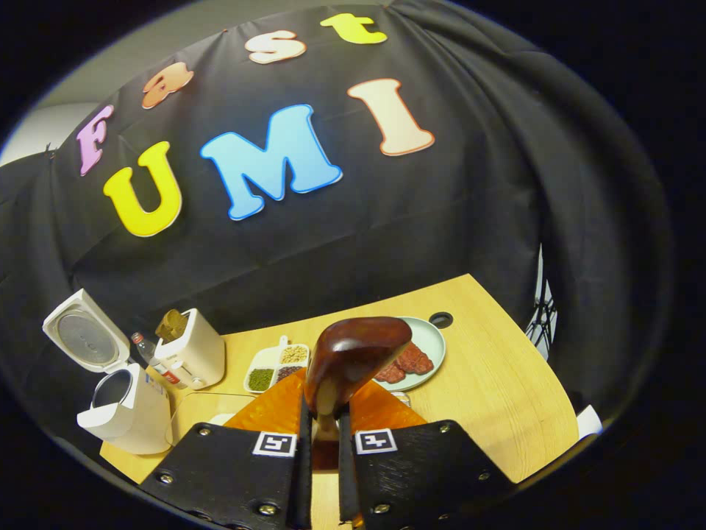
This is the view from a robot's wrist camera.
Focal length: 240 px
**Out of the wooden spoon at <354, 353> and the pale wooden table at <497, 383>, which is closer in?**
The wooden spoon.

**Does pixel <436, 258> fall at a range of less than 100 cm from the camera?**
Yes.

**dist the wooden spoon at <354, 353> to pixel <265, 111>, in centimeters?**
69.5 cm.

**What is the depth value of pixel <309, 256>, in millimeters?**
655 mm.

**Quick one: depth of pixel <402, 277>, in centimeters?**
69.7 cm.

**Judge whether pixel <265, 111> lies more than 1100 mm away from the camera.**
No.

